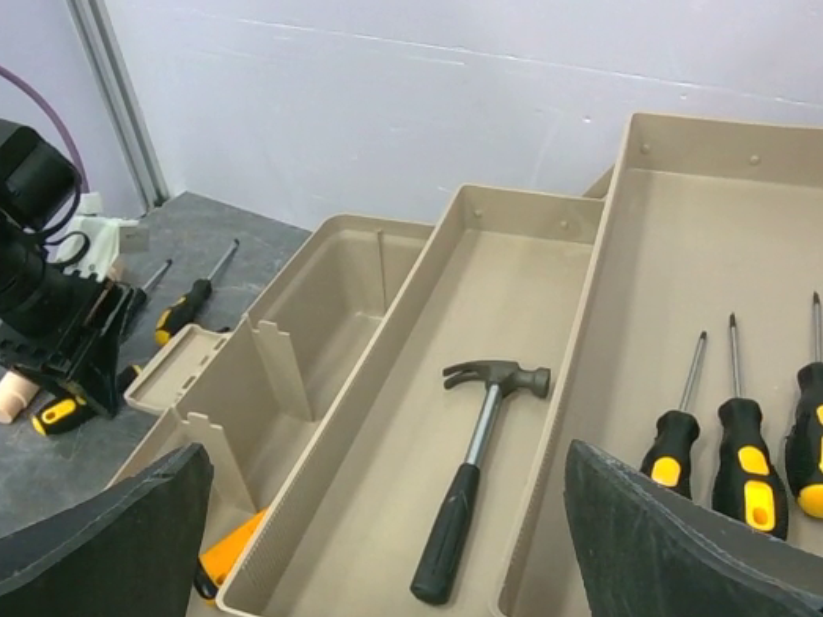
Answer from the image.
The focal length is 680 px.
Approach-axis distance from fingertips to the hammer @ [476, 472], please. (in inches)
Counting only the direction the gripper points, the hammer @ [476, 472] is ahead of the jaw tips by 4.4in.

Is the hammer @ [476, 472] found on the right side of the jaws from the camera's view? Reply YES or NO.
YES

